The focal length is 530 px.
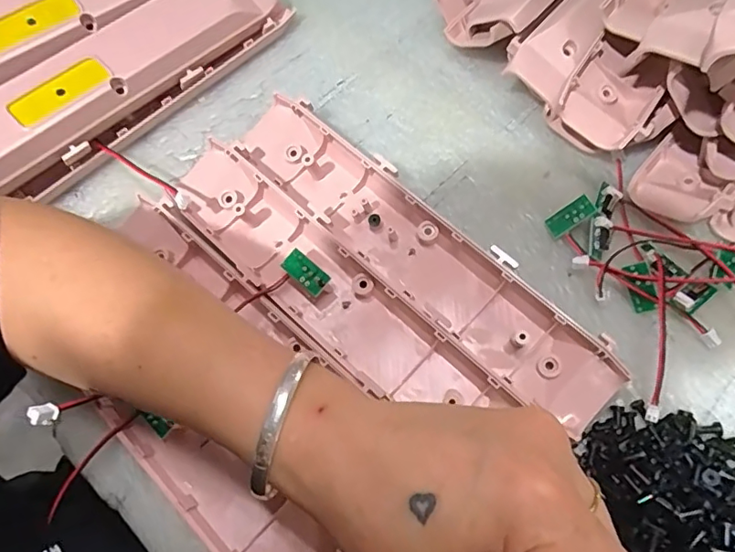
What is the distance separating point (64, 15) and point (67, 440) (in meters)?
0.277

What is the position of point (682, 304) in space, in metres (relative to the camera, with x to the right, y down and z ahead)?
(0.186, 0.017, 0.313)

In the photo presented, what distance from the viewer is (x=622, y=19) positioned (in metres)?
0.320

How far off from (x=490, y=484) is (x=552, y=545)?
0.85 inches

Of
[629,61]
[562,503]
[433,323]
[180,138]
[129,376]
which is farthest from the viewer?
[180,138]

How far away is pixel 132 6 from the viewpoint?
1.203 ft

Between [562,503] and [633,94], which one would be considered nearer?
[562,503]

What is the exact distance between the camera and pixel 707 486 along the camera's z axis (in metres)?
0.267

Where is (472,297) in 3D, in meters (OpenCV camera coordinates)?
(0.063, 0.013, 0.319)

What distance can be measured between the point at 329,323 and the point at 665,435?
19.4cm

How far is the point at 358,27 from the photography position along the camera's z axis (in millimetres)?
405

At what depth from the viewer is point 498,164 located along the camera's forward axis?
1.187 feet

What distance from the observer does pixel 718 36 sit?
0.226m

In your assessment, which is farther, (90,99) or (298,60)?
(298,60)

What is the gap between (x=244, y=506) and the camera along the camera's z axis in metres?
0.280

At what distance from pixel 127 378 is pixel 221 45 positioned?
26.9 cm

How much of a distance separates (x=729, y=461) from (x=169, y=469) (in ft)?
0.973

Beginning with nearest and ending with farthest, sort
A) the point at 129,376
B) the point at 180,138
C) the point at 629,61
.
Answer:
the point at 129,376 → the point at 629,61 → the point at 180,138

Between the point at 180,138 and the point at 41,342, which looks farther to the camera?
the point at 180,138

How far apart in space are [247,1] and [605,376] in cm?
35.4

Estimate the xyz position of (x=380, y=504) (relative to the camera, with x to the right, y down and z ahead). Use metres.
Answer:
(0.004, 0.069, 0.161)

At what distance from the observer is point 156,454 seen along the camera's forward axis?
28.9 centimetres

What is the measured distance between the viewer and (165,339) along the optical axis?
19.7 centimetres
